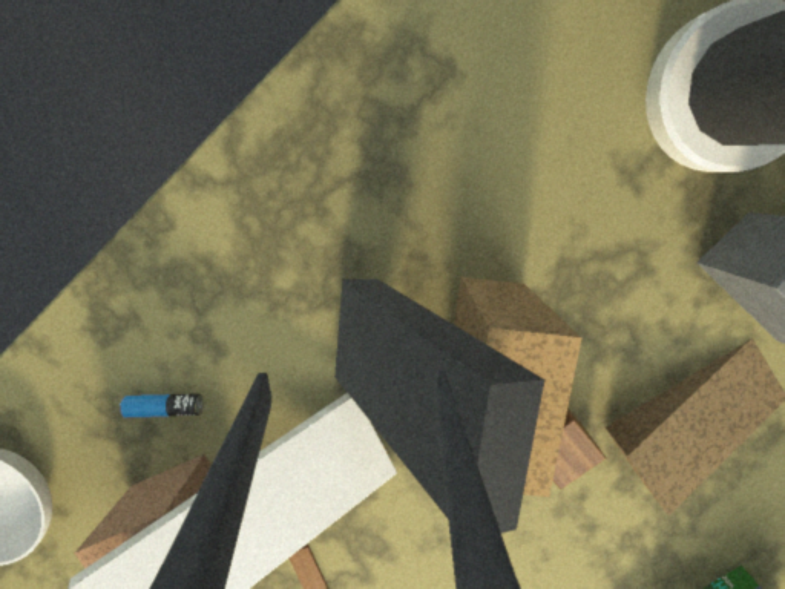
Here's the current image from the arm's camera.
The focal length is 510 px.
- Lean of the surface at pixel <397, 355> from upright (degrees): 26°
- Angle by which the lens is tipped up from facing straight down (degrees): 14°
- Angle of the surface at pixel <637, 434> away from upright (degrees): 1°
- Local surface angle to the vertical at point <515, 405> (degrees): 64°
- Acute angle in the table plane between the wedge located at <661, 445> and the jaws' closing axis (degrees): 36°
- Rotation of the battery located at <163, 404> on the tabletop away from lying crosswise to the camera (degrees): 2°
